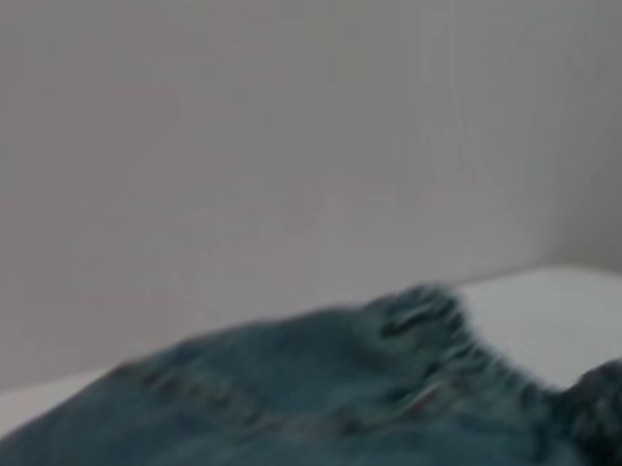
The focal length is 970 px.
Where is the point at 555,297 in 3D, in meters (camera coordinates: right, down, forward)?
(0.163, 0.043, 0.642)

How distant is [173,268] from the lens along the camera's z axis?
51.0 centimetres

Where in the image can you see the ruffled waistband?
[513,378]

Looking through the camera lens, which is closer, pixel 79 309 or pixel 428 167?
pixel 79 309

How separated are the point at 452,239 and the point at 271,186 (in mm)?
172

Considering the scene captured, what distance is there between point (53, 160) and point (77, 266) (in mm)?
51

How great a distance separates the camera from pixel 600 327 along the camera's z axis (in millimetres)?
574

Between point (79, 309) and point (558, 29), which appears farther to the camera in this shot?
point (558, 29)

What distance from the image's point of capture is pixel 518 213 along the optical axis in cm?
72.1

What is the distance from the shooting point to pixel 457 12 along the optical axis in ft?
2.09

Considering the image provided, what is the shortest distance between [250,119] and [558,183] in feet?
1.03

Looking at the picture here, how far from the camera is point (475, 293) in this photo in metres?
0.65

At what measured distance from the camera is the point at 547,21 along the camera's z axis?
70.9 cm

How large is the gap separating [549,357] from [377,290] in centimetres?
14.3

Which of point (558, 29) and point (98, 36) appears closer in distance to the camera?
point (98, 36)

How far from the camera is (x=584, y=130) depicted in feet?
2.51

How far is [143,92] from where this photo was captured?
19.09 inches

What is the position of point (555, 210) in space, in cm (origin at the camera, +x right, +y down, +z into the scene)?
(19.1, -1.8, 75.5)
